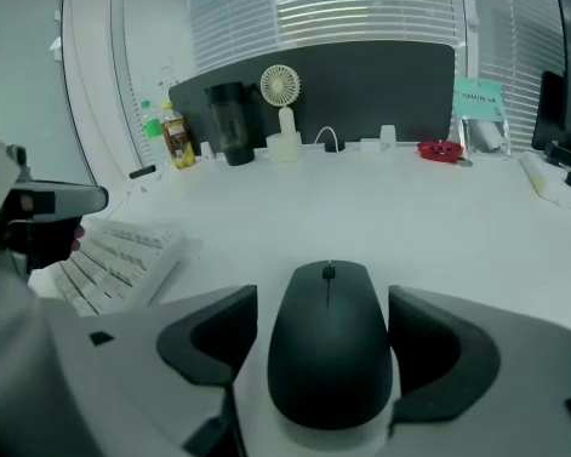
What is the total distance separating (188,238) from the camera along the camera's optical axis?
230 millimetres

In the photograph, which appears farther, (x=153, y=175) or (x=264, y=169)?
(x=153, y=175)

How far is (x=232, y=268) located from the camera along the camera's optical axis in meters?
0.177

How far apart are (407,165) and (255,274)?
1.048 ft

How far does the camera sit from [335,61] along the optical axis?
0.944 ft

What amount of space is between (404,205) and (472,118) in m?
0.346

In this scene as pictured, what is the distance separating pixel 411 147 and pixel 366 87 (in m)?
0.183

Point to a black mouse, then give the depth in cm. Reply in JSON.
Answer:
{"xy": [330, 341], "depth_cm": 8.3}

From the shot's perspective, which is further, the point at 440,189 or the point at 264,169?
the point at 264,169

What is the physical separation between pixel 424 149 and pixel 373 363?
0.388 meters

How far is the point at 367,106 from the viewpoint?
1.077 ft

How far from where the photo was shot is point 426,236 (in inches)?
5.87

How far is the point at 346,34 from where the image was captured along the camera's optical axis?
0.917 feet

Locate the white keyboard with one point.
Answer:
[112, 256]

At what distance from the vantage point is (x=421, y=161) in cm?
28.3

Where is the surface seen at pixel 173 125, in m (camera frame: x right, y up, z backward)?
(-0.337, 0.282, -0.456)

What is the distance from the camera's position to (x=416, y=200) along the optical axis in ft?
0.644

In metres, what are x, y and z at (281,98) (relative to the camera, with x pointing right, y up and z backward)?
(-0.017, 0.278, -0.340)

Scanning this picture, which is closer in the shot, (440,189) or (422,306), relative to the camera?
(422,306)
